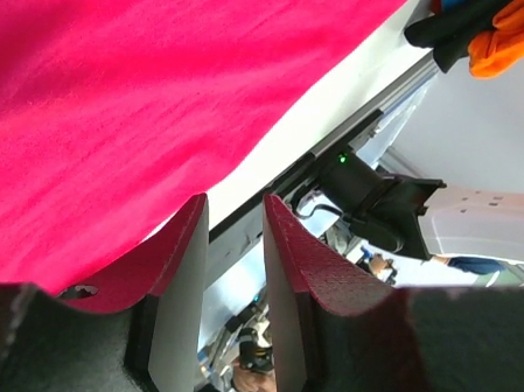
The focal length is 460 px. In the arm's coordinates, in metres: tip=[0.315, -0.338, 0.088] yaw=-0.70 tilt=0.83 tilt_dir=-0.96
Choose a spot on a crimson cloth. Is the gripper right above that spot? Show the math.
Crimson cloth: pixel (91, 32)
Spot straight below the gripper: (110, 92)
Error right in the picture ≈ 0.003 m
Error up in the picture ≈ 0.031 m
Picture right, in the arm's axes = (cos(yaw), sin(yaw)) = (cos(-0.70), sin(-0.70)) = (0.765, -0.644)
Picture up, in the arm's axes = (-sin(yaw), cos(yaw)) = (0.644, 0.765)
Move = error right × picture right + error up × picture up = 0.003 × (0.765, -0.644) + 0.031 × (0.644, 0.765) = (0.022, 0.022) m
Target = tip + move = (0.315, -0.338) + (0.022, 0.022) = (0.337, -0.316) m
Length of the move = √(0.022² + 0.022²) = 0.031 m
Lined up (within 0.02 m)? 0.031 ≥ 0.02, so no
